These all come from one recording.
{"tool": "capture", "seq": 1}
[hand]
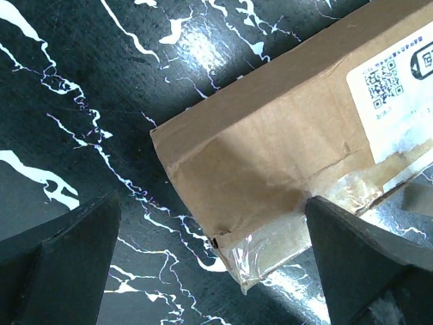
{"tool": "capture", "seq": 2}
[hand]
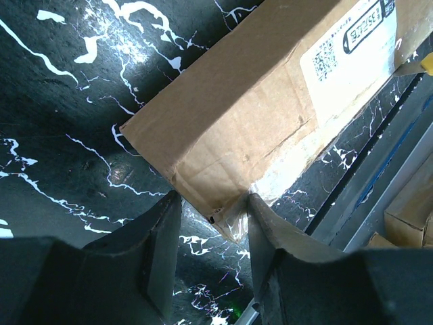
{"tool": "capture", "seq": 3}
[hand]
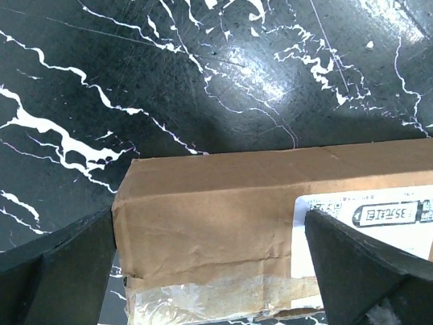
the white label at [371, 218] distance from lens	15.0 cm.
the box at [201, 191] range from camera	13.9 cm.
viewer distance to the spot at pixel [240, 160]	18.4 cm.
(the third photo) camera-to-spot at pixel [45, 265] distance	8.2 cm.
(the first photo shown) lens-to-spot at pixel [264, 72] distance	18.2 cm.
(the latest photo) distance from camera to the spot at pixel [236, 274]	14.8 cm.
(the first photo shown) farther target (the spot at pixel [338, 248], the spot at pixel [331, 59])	The spot at pixel [331, 59].
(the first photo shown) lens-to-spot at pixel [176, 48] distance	18.4 cm.
